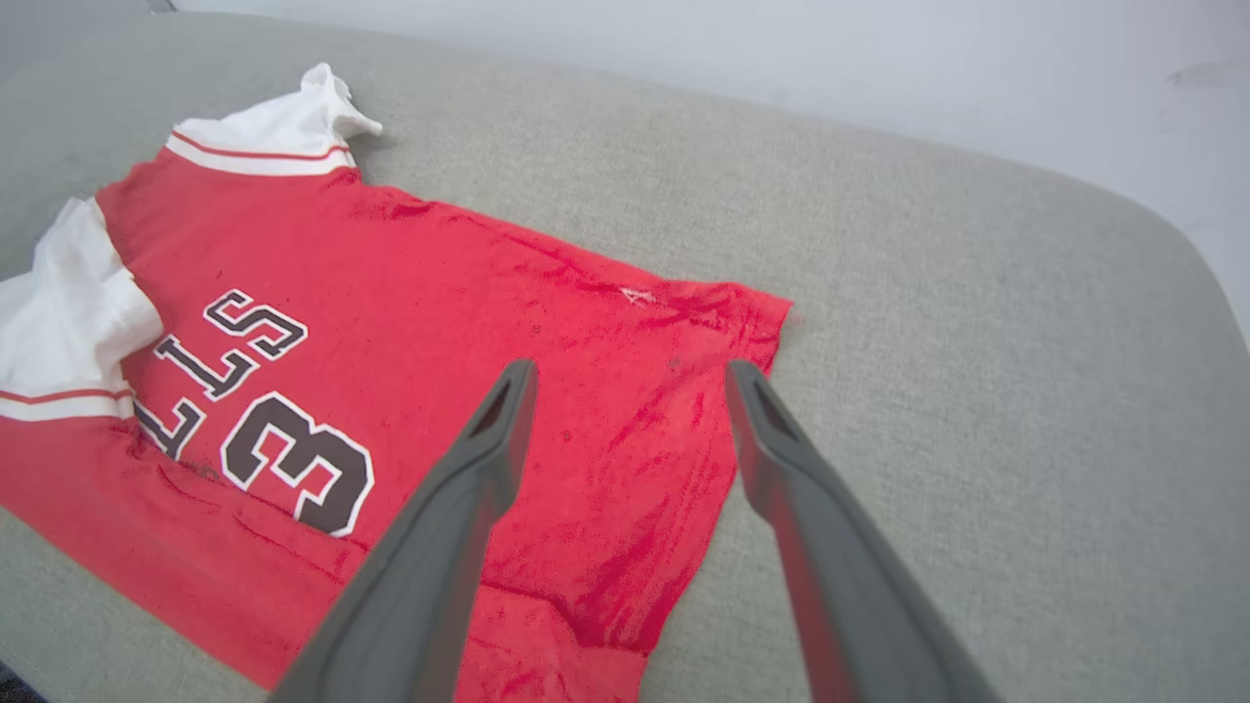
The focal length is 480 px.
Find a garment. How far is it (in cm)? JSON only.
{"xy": [270, 315], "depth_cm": 25.4}
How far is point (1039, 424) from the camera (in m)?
0.23
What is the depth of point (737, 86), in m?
0.54
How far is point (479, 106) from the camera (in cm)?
36.8
